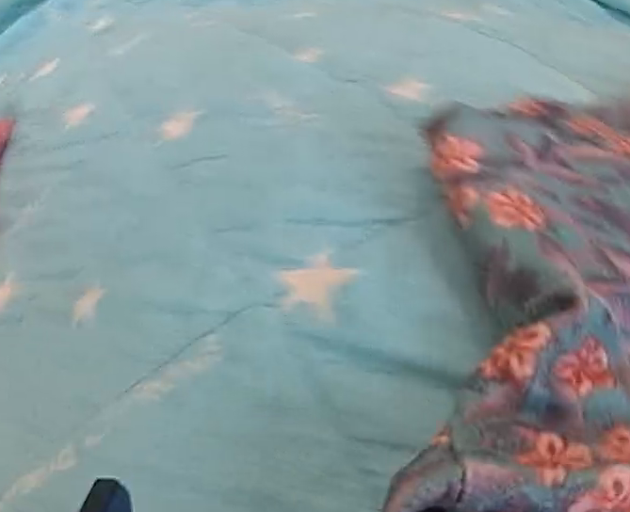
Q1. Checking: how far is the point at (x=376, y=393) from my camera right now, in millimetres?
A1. 148 mm.

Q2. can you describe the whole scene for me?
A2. a wrinkled teal fabric with pale stars fills most of the view. a crumpled dark cloth with reddish-orange flowers lies along the right side. a bit of something red shows at the left edge, and a dark tip pokes in at the bottom.

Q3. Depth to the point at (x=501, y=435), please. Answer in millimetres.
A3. 112 mm.

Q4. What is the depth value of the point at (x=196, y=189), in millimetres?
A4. 249 mm.

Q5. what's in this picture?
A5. a rumpled floral cloth lies on a teal fabric surface with pale stars on it.

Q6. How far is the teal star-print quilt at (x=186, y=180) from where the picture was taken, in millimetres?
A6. 259 mm.

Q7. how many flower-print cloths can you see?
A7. just one

